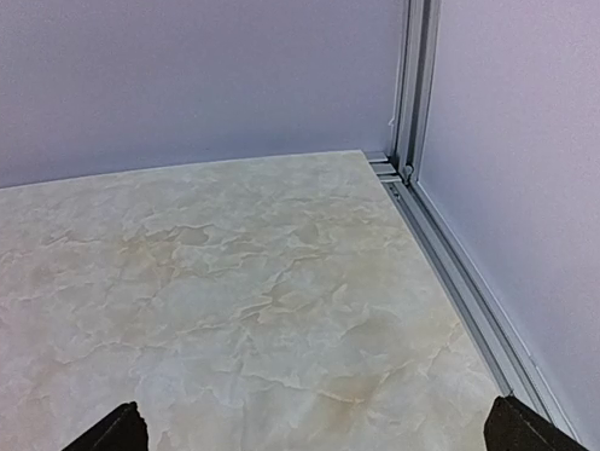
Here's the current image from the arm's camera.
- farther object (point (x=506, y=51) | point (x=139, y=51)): Point (x=139, y=51)
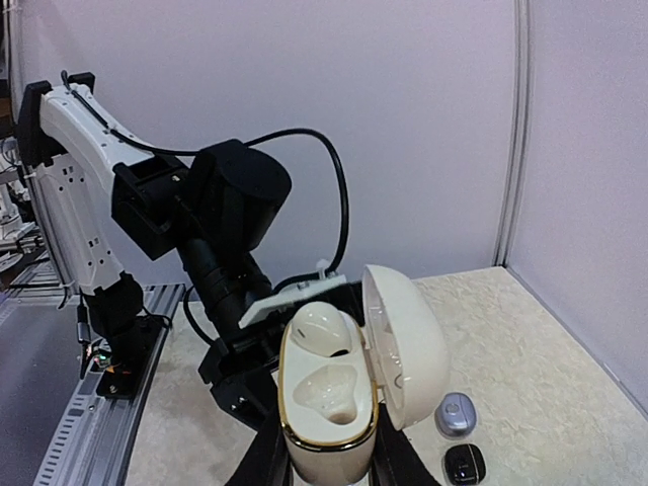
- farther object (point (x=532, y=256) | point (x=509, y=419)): Point (x=532, y=256)
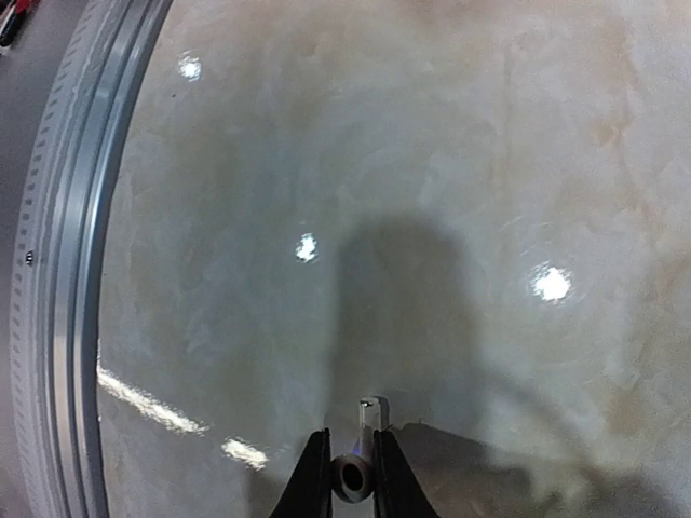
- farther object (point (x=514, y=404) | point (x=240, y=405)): Point (x=240, y=405)
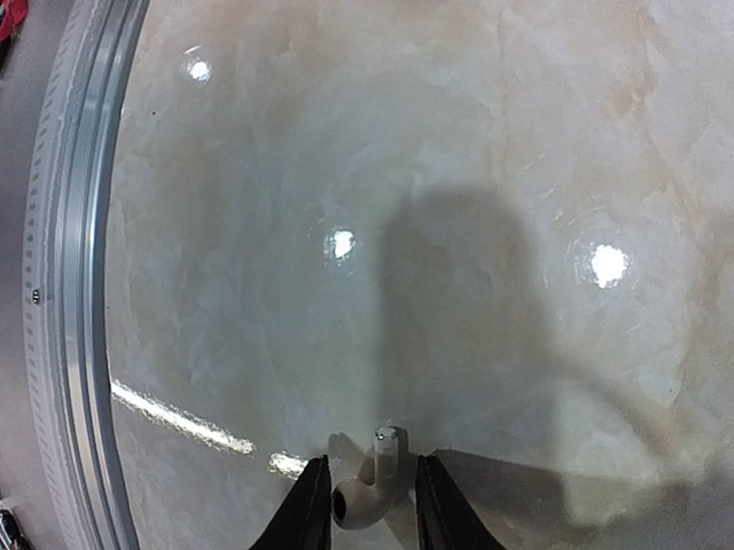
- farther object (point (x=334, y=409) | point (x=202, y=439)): Point (x=202, y=439)
